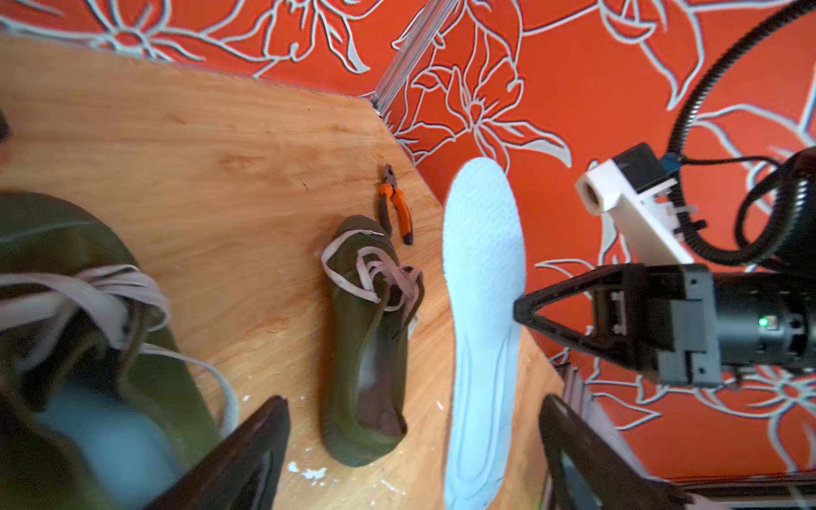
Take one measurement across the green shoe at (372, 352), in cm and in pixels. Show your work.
Real size: about 25.2 cm
Opposite edges: (372, 461), (373, 220)
Size in pixels = sqrt((373 - 372)^2 + (461 - 220)^2) = 241 px
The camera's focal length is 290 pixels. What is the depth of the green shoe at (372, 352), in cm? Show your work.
Distance = focal length * real size / size in pixels = 290 * 25.2 / 241 = 30.3 cm
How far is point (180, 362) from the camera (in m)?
0.184
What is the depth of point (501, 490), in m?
0.349
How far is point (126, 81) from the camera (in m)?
0.317
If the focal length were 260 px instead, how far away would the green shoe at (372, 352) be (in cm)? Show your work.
Distance = focal length * real size / size in pixels = 260 * 25.2 / 241 = 27.2 cm
